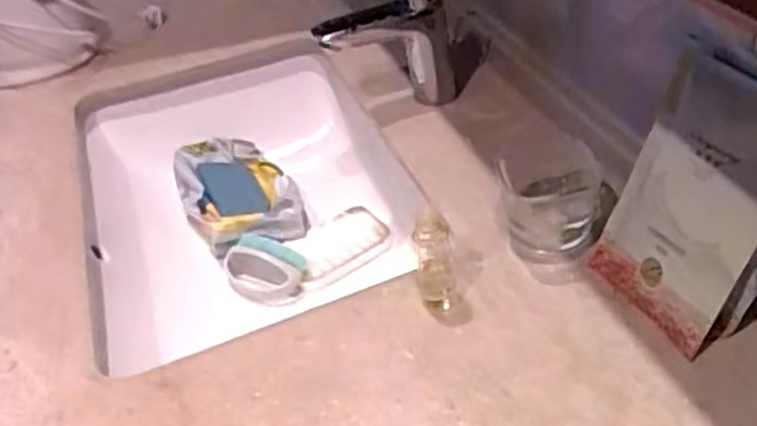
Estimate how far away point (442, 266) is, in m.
0.561
